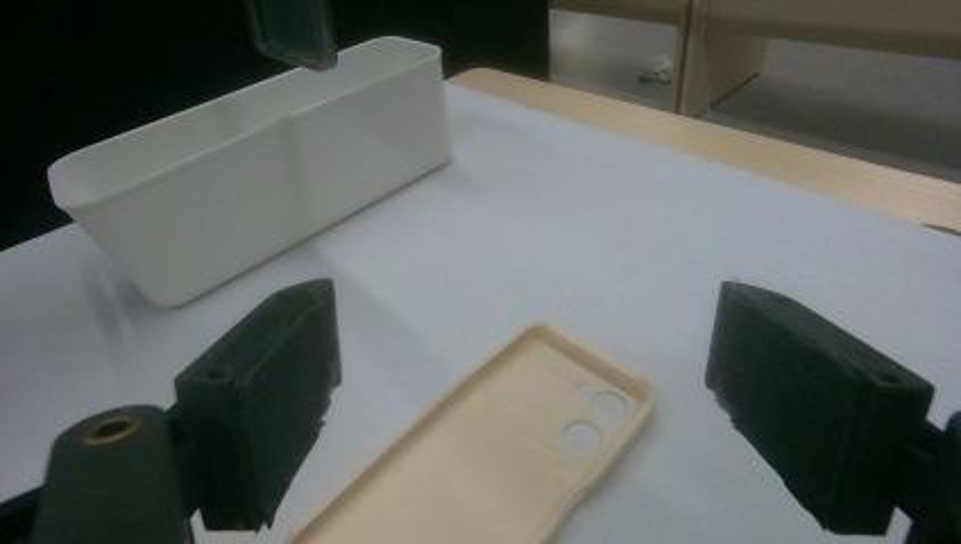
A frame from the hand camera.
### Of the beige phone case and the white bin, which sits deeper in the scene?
white bin

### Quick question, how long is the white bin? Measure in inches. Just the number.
10.1

